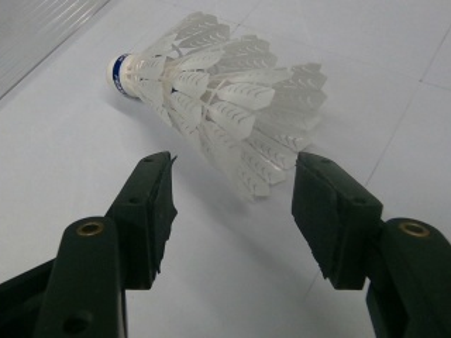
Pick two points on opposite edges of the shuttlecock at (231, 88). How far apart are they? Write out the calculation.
True size ~ 9.0 cm
Endpoints: (167, 34), (302, 147)
Size in the image = sqrt((302 - 167)**2 + (147 - 34)**2) = 176 px
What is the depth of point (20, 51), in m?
0.25
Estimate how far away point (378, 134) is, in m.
0.16
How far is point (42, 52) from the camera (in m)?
0.24
